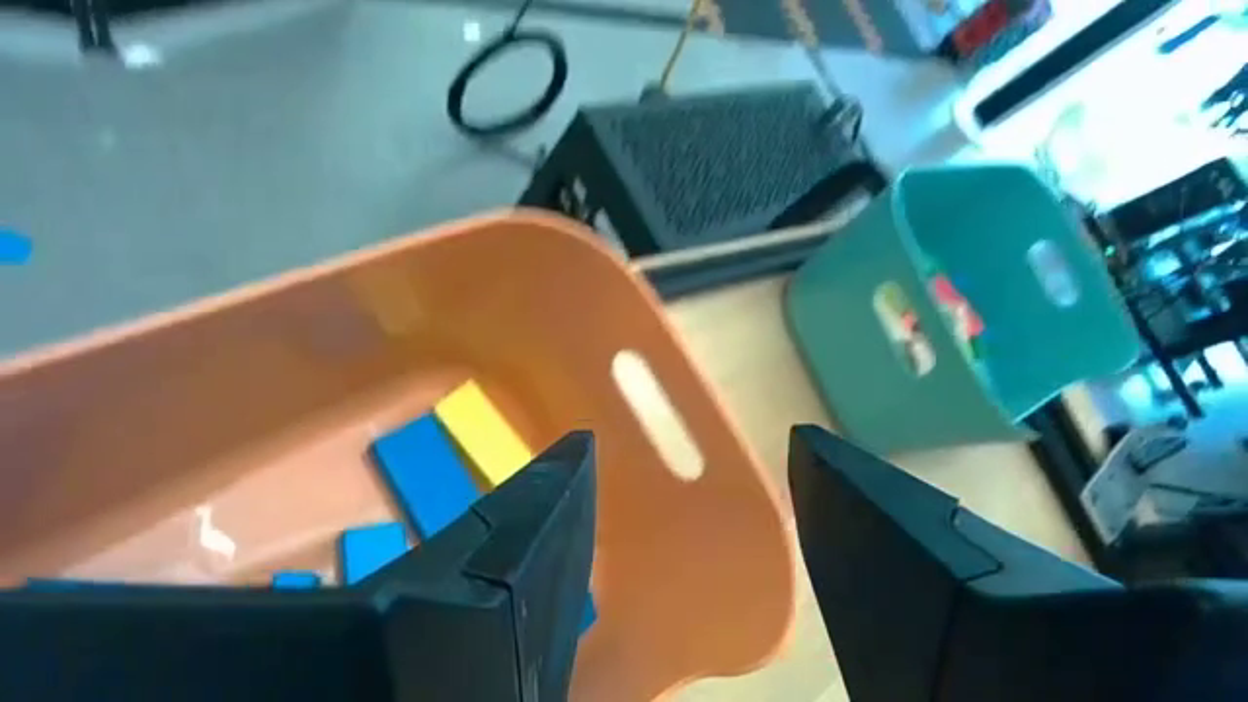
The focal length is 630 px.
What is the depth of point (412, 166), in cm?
135.2
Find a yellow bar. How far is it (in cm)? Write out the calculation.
Pixel: (492, 445)
Endpoints: (463, 447), (502, 418)
Apparent size = √((502 − 463)² + (447 − 418)²) = 49 px
True size ≈ 2.3 cm
Depth = focal length × true size / apparent size = 630 × 2.3 / 49 = 29.6 cm
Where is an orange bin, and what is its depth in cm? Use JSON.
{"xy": [192, 422], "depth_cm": 20.9}
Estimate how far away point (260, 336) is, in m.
0.19
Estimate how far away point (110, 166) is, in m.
1.05
